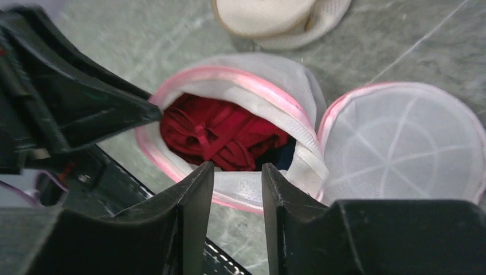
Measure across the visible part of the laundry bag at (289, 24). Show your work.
Real span ≈ 14.7 cm
Endpoints: (221, 24), (336, 24)
Apparent span = 336 - 221 = 115 px
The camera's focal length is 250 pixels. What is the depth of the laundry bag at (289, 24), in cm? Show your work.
Distance = focal length × real span / apparent span = 250 × 14.7 / 115 = 32.0 cm
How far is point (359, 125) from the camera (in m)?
0.247
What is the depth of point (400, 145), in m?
0.248
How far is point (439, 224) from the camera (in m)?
0.032
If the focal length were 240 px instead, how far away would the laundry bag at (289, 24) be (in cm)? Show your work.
Distance = focal length × real span / apparent span = 240 × 14.7 / 115 = 30.7 cm
